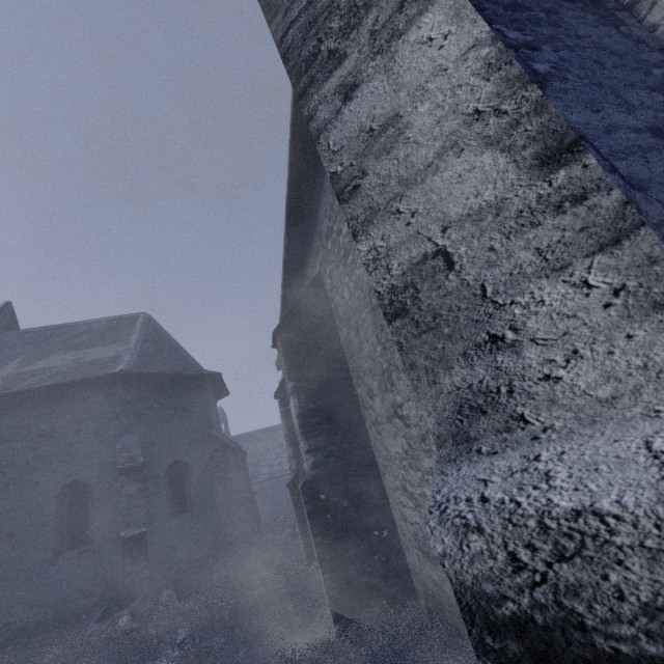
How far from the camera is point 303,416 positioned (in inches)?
212

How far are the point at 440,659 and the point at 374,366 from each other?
3.20 m

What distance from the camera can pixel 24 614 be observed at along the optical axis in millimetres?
9031

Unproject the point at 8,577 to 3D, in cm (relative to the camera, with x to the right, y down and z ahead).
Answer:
(-903, 686, 928)

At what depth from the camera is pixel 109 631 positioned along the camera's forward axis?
7.71 metres

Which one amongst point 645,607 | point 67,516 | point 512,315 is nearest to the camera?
point 645,607

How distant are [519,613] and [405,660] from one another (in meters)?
4.67

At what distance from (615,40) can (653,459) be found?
4.09 metres

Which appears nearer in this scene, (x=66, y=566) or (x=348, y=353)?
(x=348, y=353)

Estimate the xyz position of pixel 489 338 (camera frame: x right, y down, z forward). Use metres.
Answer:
(0.39, 0.02, 0.82)

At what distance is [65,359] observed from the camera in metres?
12.8

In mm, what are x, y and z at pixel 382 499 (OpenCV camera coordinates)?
(772, 2571, 5094)

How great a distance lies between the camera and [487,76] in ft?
2.93

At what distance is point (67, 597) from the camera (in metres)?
9.33

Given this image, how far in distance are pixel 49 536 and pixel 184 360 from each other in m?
7.02

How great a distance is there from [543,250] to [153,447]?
1359 centimetres

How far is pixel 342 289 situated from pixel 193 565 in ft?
37.0

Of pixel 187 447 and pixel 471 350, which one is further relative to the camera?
pixel 187 447

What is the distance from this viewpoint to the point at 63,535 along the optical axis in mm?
10023

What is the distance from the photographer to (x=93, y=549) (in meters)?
9.85

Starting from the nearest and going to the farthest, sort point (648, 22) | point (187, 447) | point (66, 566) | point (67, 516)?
point (648, 22), point (66, 566), point (67, 516), point (187, 447)

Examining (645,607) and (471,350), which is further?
(471,350)

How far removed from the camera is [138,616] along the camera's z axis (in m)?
8.00
